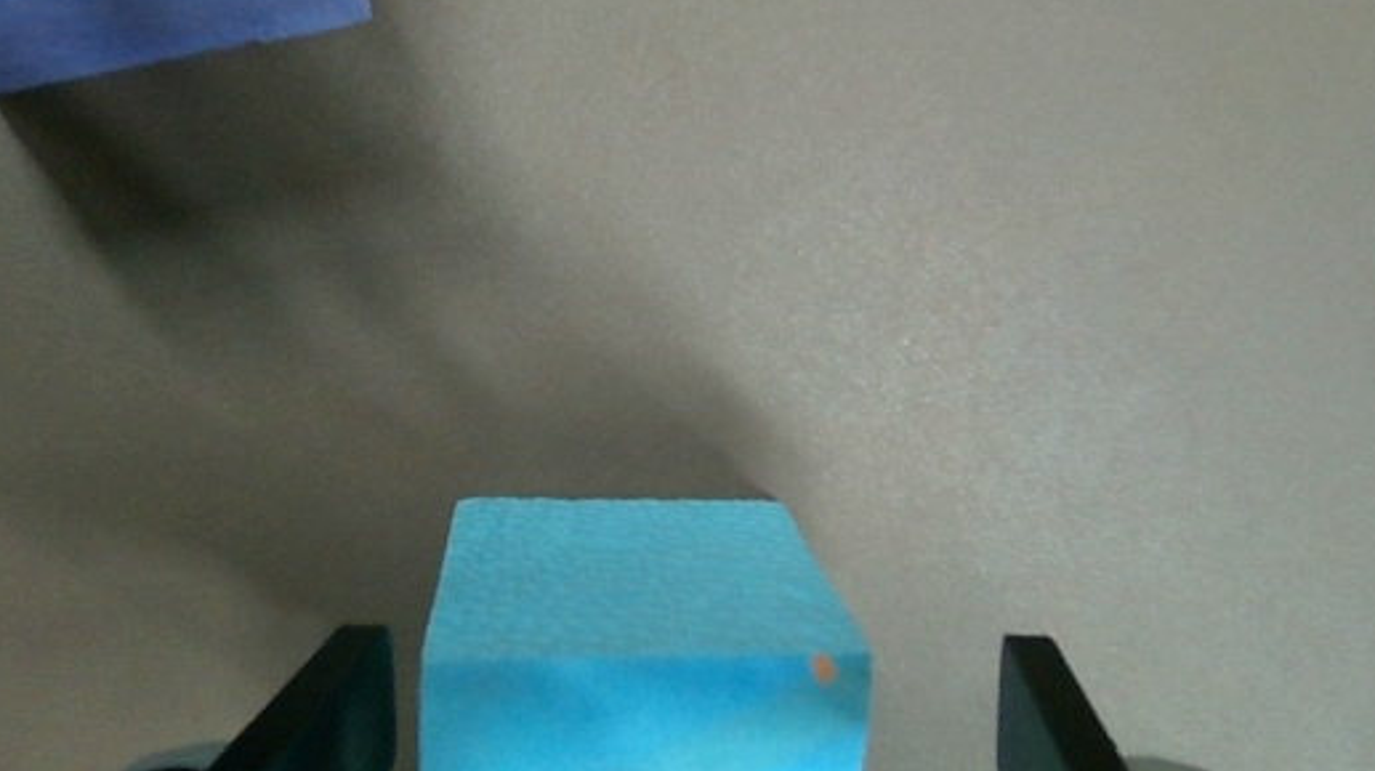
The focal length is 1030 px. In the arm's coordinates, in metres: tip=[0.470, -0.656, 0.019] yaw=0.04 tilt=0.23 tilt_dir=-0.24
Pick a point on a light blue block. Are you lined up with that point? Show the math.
Light blue block: pixel (636, 708)
Where the gripper would land: (698, 685)
Gap right in the picture: about -0.012 m
Gap up in the picture: about 0.018 m (as if seen from straight overhead; perspective puts the point's pixel below the landing spot)
Picture right, in the arm's axes = (cos(yaw), sin(yaw)) = (cos(0.04), sin(0.04)) = (0.999, 0.040)
Picture up, in the arm's axes = (-sin(yaw), cos(yaw)) = (-0.040, 0.999)
Move = gap right * picture right + gap up * picture up = -0.012 * (0.999, 0.040) + 0.018 * (-0.040, 0.999) = (-0.013, 0.018) m
Target = tip + move = (0.470, -0.656) + (-0.013, 0.018) = (0.457, -0.638) m
Distance to move = sqrt((-0.013)^2 + 0.018^2) = 0.022 m
Lined up (within 0.02 m)? 0.022 >= 0.02, so no
